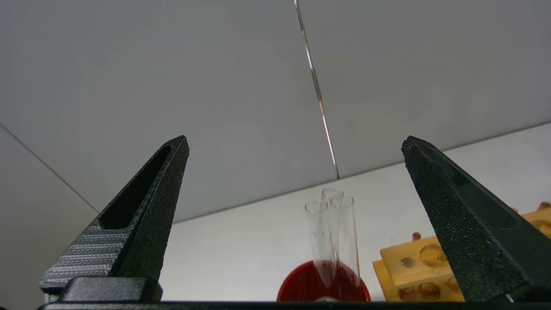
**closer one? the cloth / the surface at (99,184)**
can't see any cloth

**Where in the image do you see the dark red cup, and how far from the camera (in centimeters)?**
(301,288), 28 cm

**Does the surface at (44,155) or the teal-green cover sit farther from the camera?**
teal-green cover not found

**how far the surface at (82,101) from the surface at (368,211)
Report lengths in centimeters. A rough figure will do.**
~41 cm

